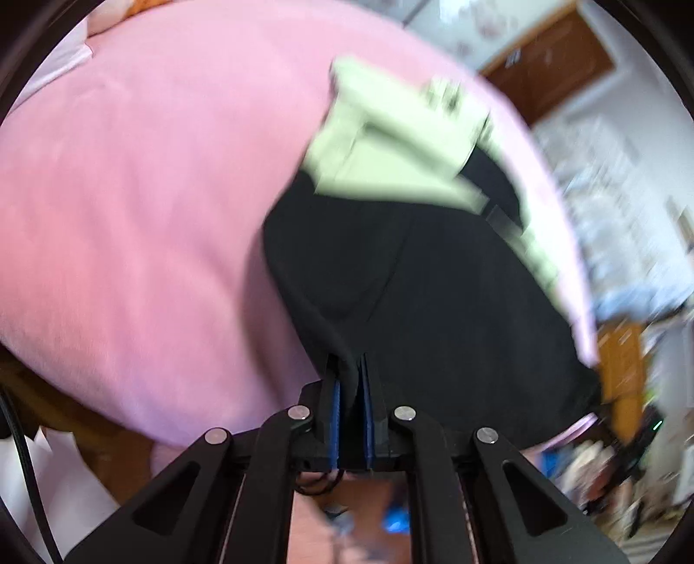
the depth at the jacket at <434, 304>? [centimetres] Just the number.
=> 23.6
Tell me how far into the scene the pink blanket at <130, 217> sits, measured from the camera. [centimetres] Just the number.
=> 14.7
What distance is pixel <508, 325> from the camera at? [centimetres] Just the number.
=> 27.6
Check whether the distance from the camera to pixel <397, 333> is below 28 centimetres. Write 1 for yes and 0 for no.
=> 1
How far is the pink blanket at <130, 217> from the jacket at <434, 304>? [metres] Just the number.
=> 0.269
